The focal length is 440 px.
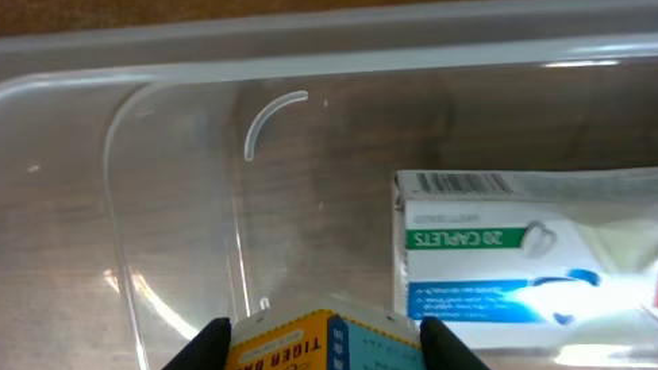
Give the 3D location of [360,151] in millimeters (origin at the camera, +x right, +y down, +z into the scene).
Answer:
(11, -12, 154)

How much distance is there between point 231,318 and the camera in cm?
17.9

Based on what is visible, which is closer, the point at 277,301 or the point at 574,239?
the point at 574,239

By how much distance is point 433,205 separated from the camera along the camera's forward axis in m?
0.123

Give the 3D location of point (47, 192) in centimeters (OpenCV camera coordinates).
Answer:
(-11.0, 0.3, 17.1)

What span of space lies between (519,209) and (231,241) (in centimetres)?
10.3

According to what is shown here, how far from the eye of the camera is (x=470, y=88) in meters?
0.145

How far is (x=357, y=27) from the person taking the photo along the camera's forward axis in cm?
14.3

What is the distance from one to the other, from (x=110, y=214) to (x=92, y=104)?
0.138 ft

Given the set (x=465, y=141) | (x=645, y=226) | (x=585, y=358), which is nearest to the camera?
(x=645, y=226)

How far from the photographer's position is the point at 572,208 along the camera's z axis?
12.1cm

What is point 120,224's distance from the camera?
0.172 m

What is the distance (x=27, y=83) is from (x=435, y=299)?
0.160 m

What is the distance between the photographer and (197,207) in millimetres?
166

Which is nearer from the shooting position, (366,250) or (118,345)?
(366,250)

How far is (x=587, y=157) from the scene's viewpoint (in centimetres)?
14.7

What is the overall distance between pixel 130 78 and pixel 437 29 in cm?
10.7

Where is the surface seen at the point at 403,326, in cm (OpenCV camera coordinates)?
(1.6, 3.0, 9.1)

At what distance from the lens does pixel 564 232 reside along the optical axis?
12.1cm

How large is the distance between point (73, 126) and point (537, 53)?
164 millimetres

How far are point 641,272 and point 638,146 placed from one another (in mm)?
46

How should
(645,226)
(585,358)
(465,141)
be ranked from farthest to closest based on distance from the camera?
(585,358) → (465,141) → (645,226)

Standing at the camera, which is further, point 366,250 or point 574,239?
point 366,250
